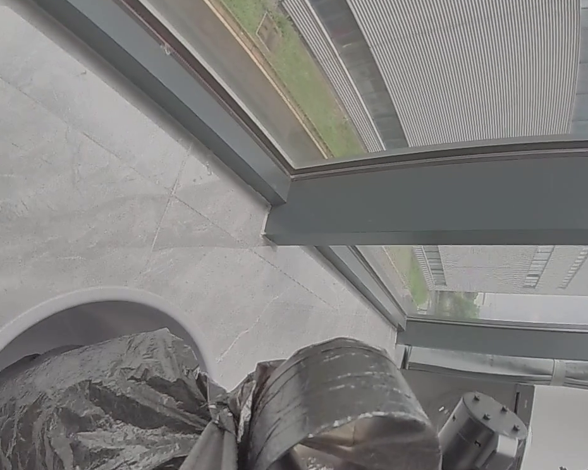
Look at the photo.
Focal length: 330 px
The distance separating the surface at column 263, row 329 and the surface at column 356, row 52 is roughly 57.3 cm.
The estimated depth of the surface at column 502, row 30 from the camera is 38.0 cm.
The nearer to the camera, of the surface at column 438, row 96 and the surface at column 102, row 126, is the surface at column 102, row 126.
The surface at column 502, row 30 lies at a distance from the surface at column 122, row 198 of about 58.6 cm.
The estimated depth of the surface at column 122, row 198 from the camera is 42.8 cm.
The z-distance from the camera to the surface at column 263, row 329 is 71.6 cm.
